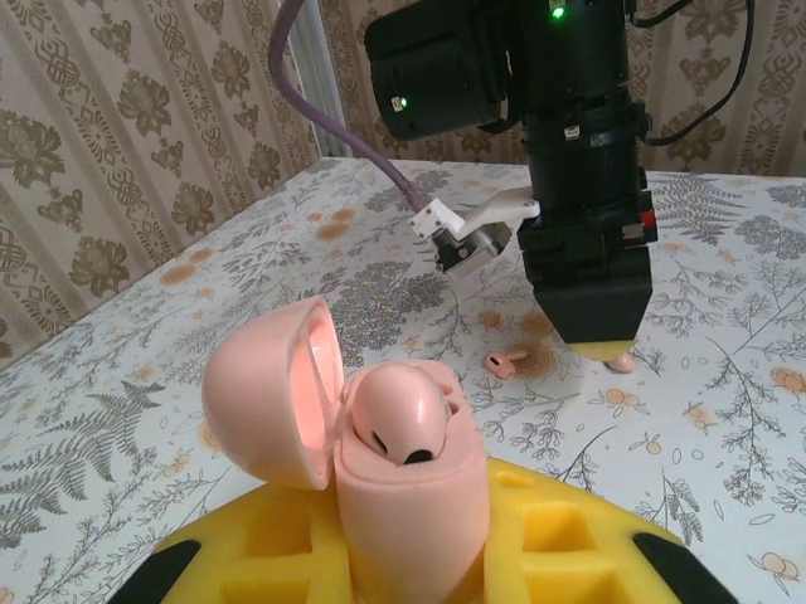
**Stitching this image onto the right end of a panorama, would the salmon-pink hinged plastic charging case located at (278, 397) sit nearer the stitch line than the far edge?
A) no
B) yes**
B) yes

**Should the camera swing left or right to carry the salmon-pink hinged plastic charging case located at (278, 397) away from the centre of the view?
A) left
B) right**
B) right

